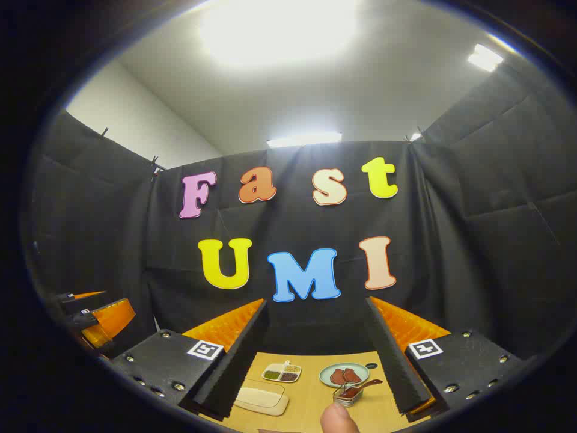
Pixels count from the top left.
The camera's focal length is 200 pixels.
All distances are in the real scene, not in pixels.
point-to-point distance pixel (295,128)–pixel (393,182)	211cm
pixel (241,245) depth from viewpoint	100cm
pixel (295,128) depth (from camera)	262cm
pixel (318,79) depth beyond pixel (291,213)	61cm
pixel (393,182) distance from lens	100cm
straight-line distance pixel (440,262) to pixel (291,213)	83cm
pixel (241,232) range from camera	102cm
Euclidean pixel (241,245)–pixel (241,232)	8cm
